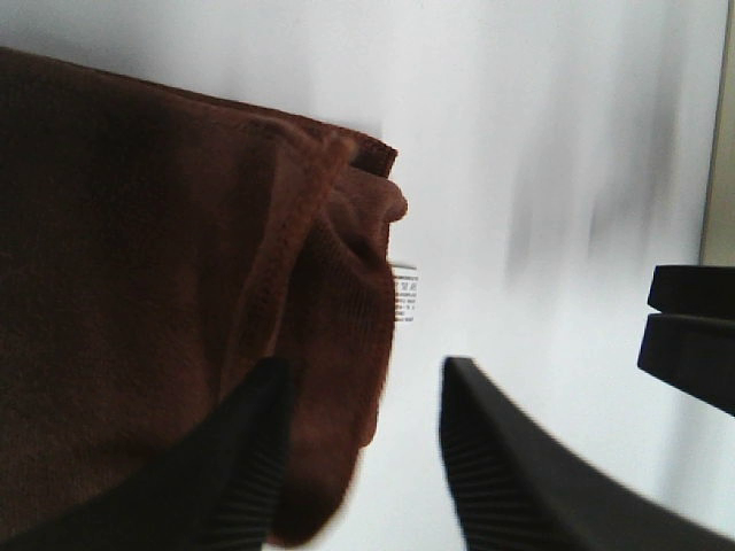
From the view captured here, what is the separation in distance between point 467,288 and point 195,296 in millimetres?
141

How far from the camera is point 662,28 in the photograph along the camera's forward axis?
1.142ft

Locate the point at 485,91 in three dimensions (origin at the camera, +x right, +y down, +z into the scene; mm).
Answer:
(56, -75, 267)

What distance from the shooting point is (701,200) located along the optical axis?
41.4 centimetres

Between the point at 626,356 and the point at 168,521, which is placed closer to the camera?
the point at 168,521

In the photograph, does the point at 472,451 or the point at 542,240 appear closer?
the point at 472,451

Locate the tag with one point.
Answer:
(404,293)

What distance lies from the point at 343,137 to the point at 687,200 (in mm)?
301

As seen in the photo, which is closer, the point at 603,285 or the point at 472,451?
the point at 472,451

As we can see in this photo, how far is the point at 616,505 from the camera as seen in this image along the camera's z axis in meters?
0.069

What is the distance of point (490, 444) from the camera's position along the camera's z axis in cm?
8.6

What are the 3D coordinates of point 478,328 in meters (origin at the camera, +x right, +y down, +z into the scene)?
(0.058, 0.040, 0.290)

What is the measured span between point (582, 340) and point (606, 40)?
174 millimetres

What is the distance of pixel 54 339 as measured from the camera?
6.40 inches

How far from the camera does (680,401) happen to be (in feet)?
1.462

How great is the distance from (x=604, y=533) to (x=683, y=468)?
0.492m

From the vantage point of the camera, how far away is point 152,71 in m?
0.178

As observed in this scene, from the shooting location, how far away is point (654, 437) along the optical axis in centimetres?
42.7
